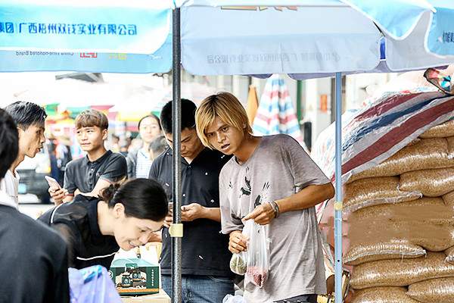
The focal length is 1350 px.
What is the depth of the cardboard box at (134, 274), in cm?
738.1
